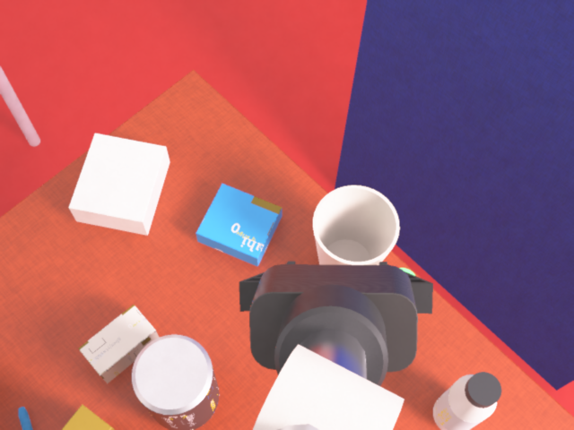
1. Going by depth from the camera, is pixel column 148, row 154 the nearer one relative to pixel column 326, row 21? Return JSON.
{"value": true}
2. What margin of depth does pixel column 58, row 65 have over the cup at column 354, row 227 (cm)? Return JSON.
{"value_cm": 115.2}
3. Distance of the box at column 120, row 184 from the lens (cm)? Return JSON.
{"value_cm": 86.7}
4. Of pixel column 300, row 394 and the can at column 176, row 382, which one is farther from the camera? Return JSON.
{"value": "can at column 176, row 382"}
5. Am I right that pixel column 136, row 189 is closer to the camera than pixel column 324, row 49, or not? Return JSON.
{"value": true}
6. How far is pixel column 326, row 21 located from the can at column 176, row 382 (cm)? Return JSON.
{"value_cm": 154.7}
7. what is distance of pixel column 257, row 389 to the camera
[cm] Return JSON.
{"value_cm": 81.6}
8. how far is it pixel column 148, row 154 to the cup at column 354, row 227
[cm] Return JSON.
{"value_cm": 24.7}
